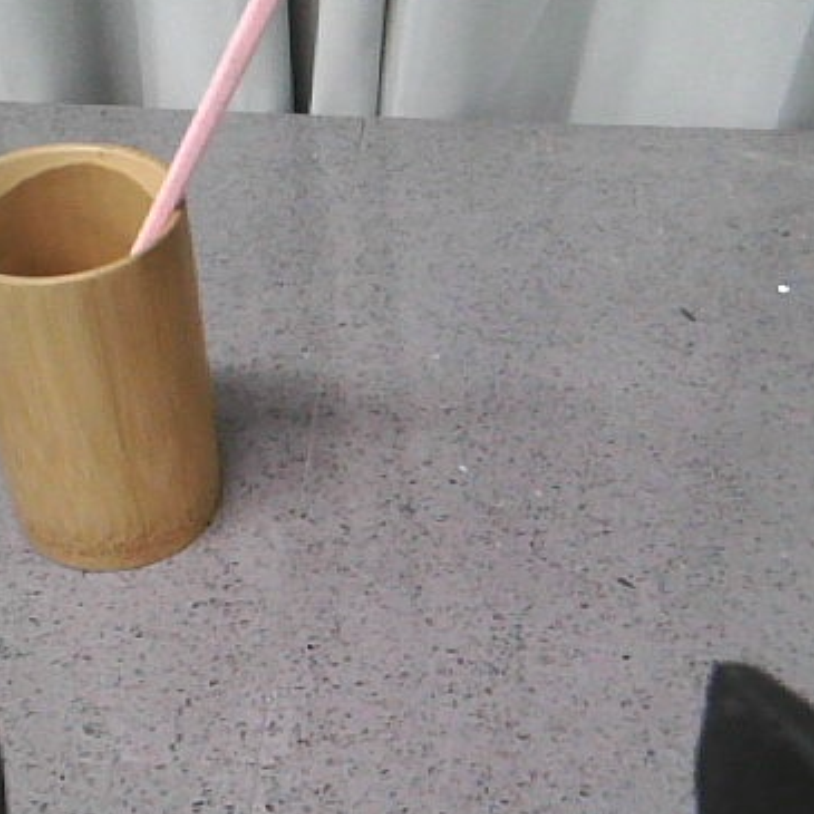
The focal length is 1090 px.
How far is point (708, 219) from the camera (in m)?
0.57
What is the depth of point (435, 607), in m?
0.39
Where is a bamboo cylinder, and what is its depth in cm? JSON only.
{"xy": [79, 333], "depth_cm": 32.0}
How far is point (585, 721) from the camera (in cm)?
35.3
